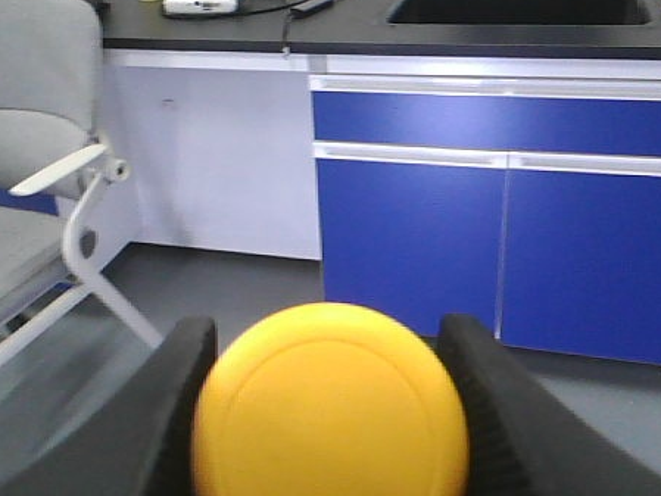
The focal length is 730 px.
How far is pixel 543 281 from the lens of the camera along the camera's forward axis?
5.076 ft

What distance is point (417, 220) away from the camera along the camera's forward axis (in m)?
1.547

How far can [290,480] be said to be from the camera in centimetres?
9.2

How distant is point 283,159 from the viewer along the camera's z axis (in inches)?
76.79

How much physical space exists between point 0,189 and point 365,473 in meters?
1.767

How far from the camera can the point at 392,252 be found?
160.8 cm

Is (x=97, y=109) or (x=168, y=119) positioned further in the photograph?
(x=168, y=119)

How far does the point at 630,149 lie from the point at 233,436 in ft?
4.576

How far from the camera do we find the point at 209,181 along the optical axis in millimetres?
2059

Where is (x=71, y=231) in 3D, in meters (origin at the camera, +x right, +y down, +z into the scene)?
(-0.483, -0.031, 1.362)

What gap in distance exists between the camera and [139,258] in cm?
216.3

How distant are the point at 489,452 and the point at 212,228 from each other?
209.0 cm

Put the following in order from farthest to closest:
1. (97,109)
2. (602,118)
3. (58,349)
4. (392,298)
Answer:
(58,349)
(392,298)
(97,109)
(602,118)

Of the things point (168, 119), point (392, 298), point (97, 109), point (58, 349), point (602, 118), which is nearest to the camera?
point (602, 118)

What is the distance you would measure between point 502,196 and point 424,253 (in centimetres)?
22.0

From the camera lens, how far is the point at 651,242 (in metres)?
1.437

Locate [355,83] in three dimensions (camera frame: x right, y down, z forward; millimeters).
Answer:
(50, -326, 1419)

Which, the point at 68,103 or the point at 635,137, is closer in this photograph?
the point at 635,137

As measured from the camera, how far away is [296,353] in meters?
0.098

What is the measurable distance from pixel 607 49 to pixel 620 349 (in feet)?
2.192

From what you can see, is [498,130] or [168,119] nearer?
[498,130]

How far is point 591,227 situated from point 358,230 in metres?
0.478

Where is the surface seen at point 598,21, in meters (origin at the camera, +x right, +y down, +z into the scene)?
(0.608, -0.515, 1.629)
